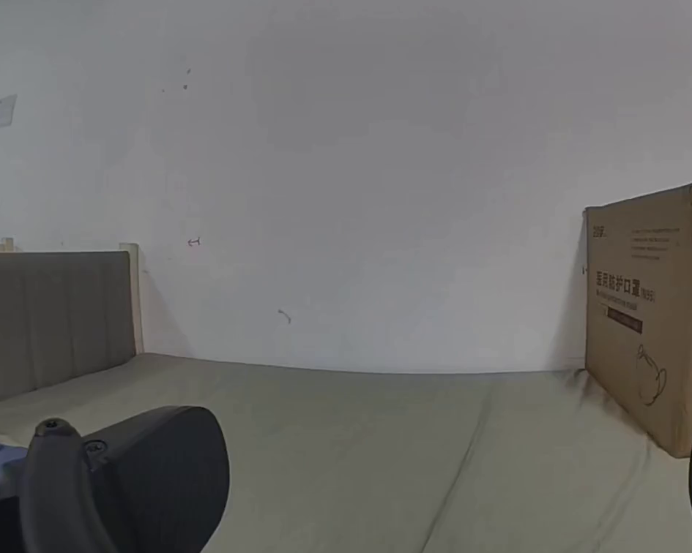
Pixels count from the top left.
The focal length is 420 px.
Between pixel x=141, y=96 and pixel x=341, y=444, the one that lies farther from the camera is pixel x=141, y=96.
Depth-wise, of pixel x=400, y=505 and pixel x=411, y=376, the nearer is pixel x=400, y=505.
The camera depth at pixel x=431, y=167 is 118 cm.
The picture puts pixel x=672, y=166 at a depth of 99 cm.
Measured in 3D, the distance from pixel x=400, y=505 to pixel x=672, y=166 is 124 cm.
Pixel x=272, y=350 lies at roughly 135 cm from the camera.
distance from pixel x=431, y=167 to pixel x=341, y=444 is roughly 81 cm
